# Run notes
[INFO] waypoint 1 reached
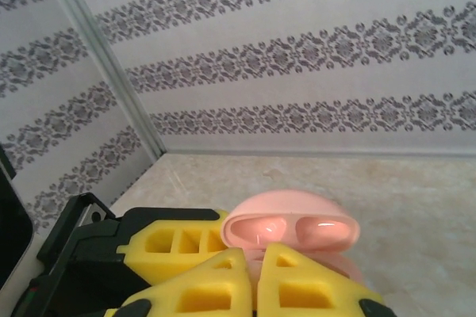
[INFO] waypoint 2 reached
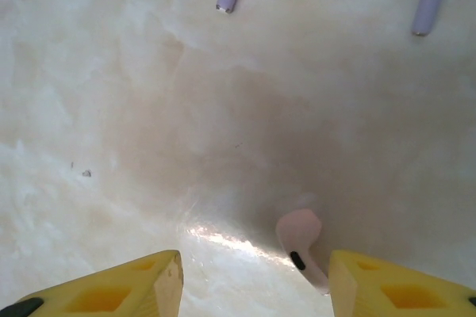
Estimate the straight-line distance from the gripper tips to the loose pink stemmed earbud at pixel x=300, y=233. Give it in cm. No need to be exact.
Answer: 3 centimeters.
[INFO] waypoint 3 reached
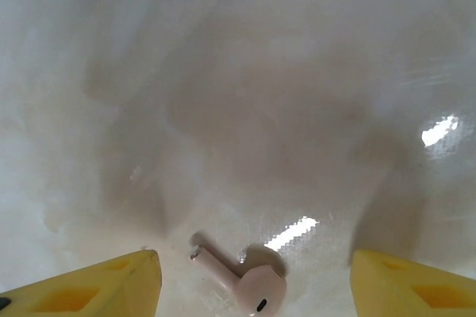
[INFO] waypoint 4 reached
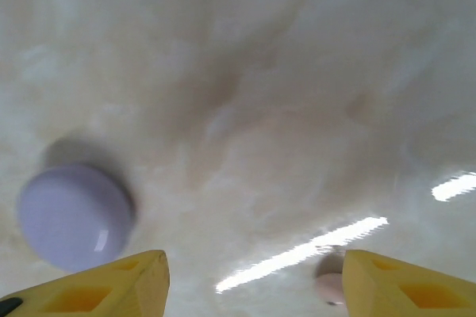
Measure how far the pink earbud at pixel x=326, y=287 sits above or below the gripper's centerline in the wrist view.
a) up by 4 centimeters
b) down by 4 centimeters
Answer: b) down by 4 centimeters
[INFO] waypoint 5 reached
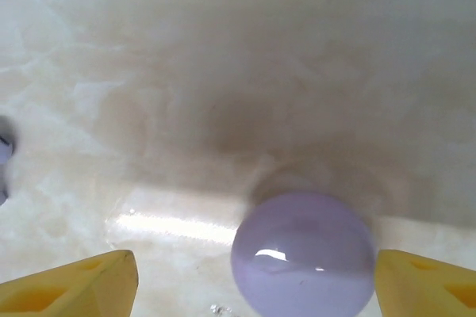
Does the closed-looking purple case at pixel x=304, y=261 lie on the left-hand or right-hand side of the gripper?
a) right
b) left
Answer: a) right
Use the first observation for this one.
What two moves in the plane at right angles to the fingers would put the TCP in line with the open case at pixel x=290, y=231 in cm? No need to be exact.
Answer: Right by 1 centimeter, then up by 0 centimeters.
